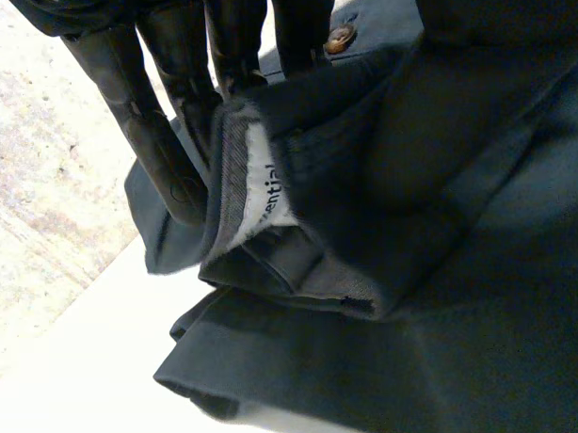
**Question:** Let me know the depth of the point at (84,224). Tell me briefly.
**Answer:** Somewhere near 57.6 cm.

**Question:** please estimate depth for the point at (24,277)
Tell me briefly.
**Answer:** 52.4 cm, roughly.

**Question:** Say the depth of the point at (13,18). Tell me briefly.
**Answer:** The camera is 54.5 cm from the point at (13,18).

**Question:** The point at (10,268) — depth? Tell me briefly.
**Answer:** That's 51.4 cm.

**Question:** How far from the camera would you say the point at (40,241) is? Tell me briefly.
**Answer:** Roughly 53.9 cm from the viewpoint.

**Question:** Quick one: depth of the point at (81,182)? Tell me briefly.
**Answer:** Somewhere near 58.0 cm.

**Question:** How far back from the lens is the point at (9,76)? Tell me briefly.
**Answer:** Its depth is about 53.5 cm.

